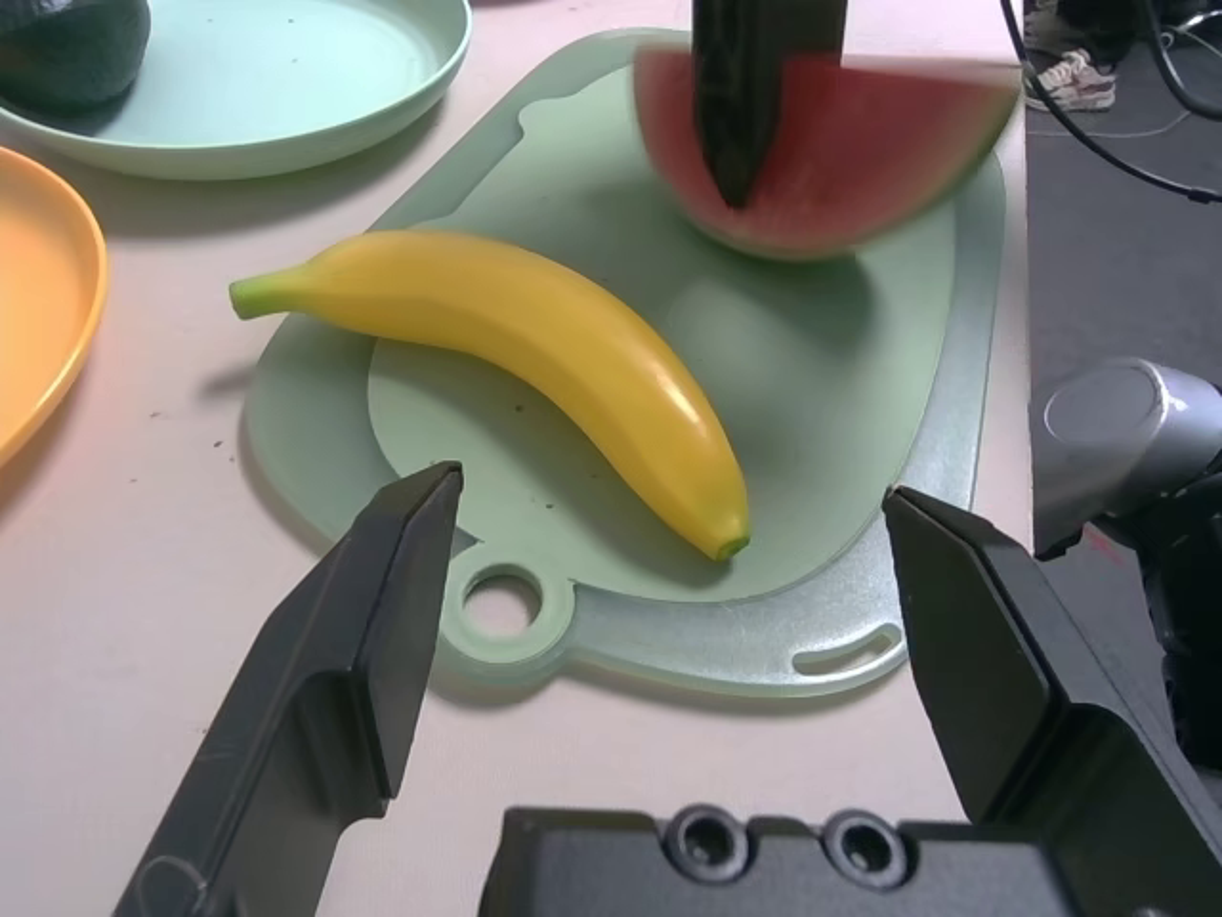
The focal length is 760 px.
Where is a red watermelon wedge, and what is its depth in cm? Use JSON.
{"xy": [881, 134], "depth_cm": 19.8}
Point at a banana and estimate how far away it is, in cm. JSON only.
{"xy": [489, 300], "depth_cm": 21.0}
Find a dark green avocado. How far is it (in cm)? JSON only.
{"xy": [69, 52], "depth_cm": 27.6}
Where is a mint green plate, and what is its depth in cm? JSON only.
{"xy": [252, 86], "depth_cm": 32.3}
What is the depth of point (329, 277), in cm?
21.4
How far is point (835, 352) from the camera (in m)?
0.246
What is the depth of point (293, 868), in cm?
7.5
